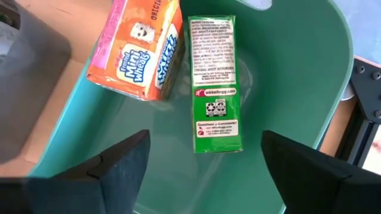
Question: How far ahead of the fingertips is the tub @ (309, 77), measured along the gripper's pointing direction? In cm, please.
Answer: 5

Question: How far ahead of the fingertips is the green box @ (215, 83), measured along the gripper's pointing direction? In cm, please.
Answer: 6

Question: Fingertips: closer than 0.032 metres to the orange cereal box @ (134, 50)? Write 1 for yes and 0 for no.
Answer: 0

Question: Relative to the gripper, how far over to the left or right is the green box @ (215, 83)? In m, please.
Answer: 0.01 right

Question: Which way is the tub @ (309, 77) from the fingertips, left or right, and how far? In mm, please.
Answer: 82 right

